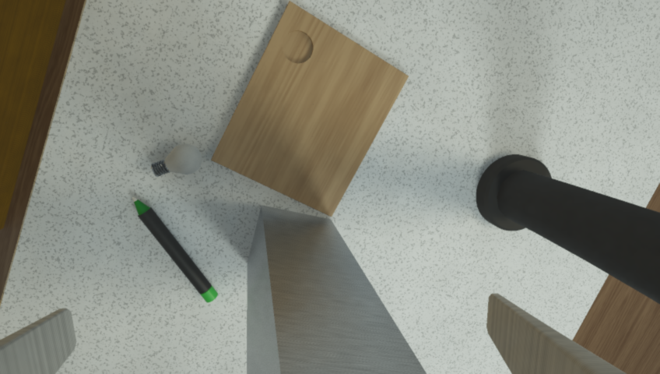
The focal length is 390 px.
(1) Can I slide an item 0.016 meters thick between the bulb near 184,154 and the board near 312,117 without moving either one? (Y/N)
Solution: N
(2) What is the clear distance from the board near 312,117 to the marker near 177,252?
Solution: about 0.076 meters
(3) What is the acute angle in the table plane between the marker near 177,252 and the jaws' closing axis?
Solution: about 62 degrees
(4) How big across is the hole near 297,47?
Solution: about 0.030 meters
